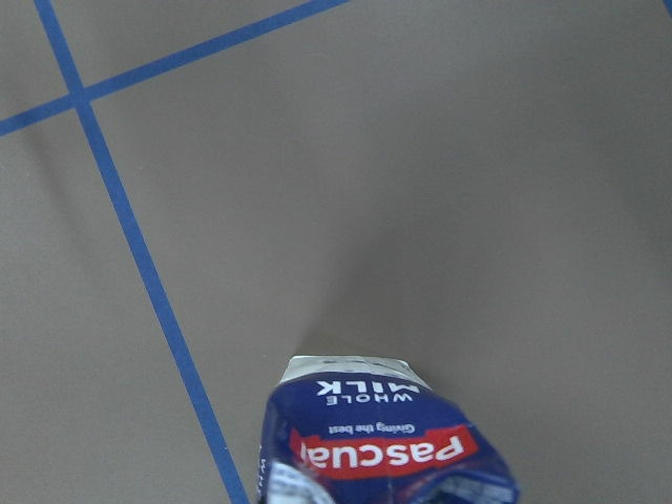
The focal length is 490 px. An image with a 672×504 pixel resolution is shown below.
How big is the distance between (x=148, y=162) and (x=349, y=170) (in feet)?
0.43

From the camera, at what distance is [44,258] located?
0.31 metres

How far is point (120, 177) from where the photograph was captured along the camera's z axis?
31.6 cm

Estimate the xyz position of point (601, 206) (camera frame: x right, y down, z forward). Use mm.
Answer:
(175, -32, 322)

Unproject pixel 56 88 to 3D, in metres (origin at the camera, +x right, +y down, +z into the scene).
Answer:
(-0.184, -0.109, 0.320)

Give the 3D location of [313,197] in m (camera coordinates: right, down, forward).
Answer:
(-0.015, -0.037, 0.318)

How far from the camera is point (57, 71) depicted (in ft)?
1.05

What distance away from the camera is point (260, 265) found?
313 millimetres

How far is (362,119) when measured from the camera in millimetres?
324

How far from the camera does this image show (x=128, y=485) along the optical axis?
297 mm

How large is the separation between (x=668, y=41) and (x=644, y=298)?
7.08 inches

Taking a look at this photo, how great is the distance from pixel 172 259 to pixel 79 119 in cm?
11.2

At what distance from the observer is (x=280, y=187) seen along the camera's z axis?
31.8cm

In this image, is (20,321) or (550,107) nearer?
(20,321)

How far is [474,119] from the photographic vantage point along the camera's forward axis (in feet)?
1.07

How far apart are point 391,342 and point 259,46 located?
0.702 feet

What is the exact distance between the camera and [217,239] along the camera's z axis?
1.028 ft

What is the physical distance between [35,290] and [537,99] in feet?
1.15

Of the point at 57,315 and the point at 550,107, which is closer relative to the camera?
the point at 57,315

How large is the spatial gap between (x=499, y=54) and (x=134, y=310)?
293 mm

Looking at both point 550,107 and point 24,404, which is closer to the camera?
point 24,404
